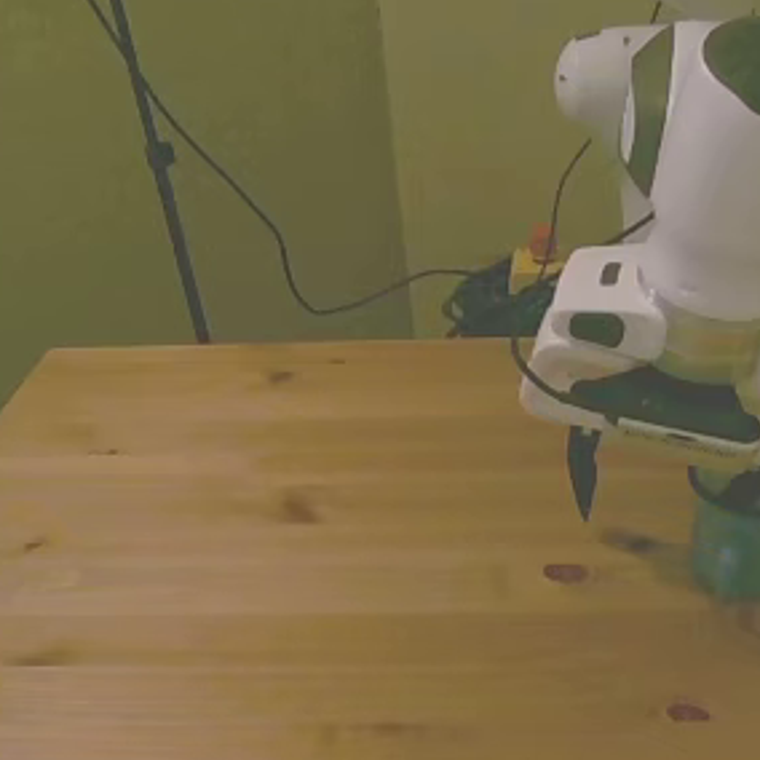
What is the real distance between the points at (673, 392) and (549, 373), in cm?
7.5
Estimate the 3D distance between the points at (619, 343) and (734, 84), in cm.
16.0
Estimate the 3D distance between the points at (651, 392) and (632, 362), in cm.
3.1
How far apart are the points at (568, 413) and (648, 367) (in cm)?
6.7
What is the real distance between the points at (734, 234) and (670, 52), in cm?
12.0
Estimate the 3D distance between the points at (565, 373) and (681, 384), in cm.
7.2
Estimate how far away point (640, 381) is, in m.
0.626
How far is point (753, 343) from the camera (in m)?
0.566
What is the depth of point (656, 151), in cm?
55.5
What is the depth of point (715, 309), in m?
0.545
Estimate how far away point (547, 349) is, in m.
0.613
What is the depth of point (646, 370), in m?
0.620
